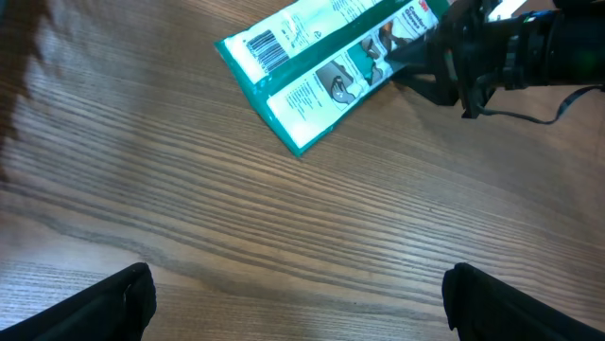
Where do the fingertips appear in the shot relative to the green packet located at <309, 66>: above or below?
below
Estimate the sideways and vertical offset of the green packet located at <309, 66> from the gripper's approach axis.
7 millimetres right; 29 millimetres up
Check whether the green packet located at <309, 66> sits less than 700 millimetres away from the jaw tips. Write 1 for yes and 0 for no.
1
